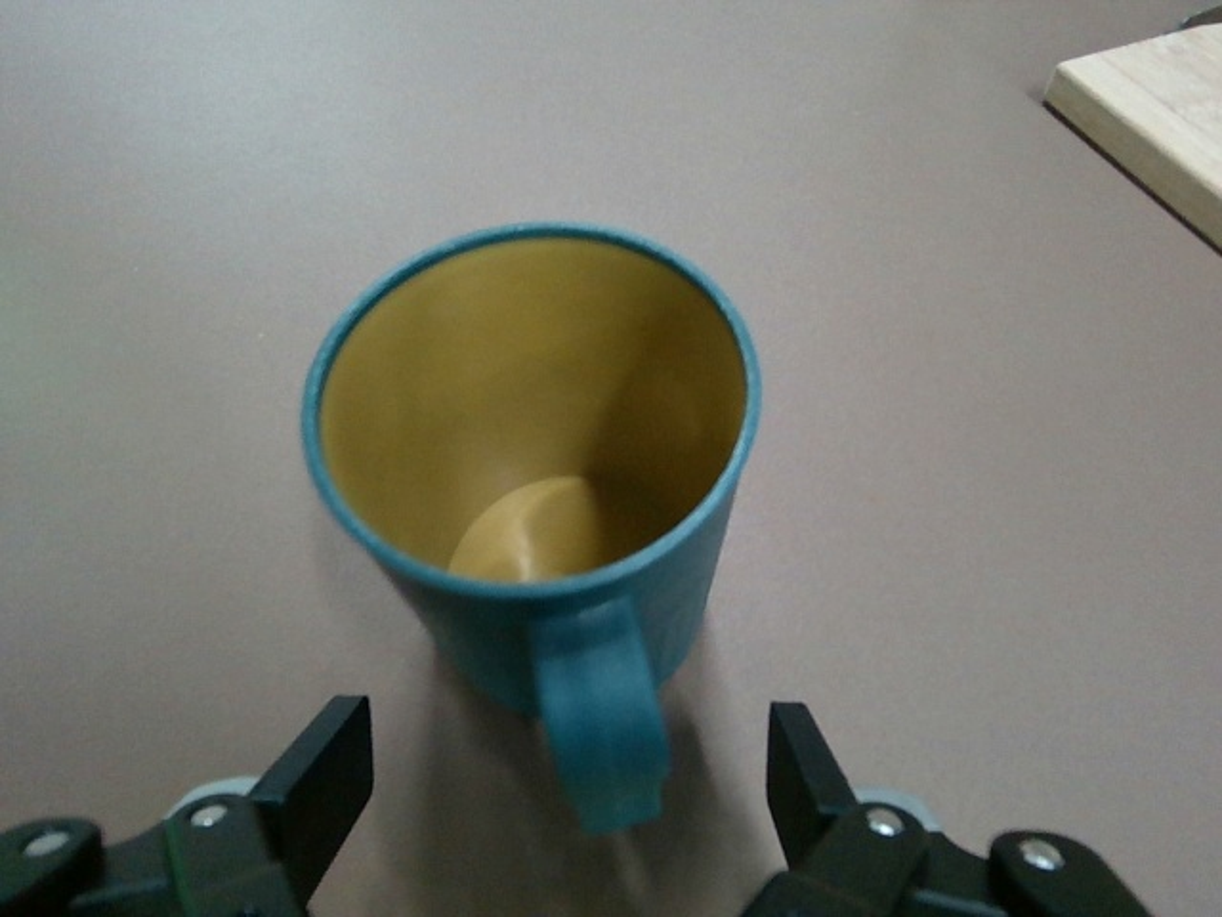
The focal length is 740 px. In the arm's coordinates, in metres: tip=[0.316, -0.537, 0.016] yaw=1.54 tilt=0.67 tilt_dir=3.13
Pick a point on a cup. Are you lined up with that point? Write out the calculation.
Cup: pixel (531, 409)
Where the gripper would land, going straight down: (570, 746)
Error right in the picture ~ -0.011 m
Error up in the picture ~ 0.084 m
Picture right, in the arm's axes = (cos(yaw), sin(yaw)) = (cos(1.54), sin(1.54)) = (0.031, 1.000)
Picture up, in the arm's axes = (-sin(yaw), cos(yaw)) = (-1.000, 0.031)
Move = error right * picture right + error up * picture up = -0.011 * (0.031, 1.000) + 0.084 * (-1.000, 0.031) = (-0.084, -0.008) m
Goal = tip + move = (0.316, -0.537) + (-0.084, -0.008) = (0.232, -0.545) m
Distance to move = sqrt((-0.084)**2 + (-0.008)**2) = 0.084 m
Lined up (within 0.02 m)? 0.084 >= 0.02, so no
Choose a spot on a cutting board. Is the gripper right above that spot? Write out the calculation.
Cutting board: pixel (1142, 100)
Where the gripper would land, going straight down: (570, 746)
Error right in the picture ~ 0.237 m
Error up in the picture ~ 0.259 m
Picture right, in the arm's axes = (cos(yaw), sin(yaw)) = (cos(1.54), sin(1.54)) = (0.031, 1.000)
Picture up, in the arm's axes = (-sin(yaw), cos(yaw)) = (-1.000, 0.031)
Move = error right * picture right + error up * picture up = 0.237 * (0.031, 1.000) + 0.259 * (-1.000, 0.031) = (-0.252, 0.245) m
Goal = tip + move = (0.316, -0.537) + (-0.252, 0.245) = (0.064, -0.292) m
Distance to move = sqrt((-0.252)**2 + 0.245**2) = 0.351 m
Lined up (within 0.02 m)? 0.351 >= 0.02, so no
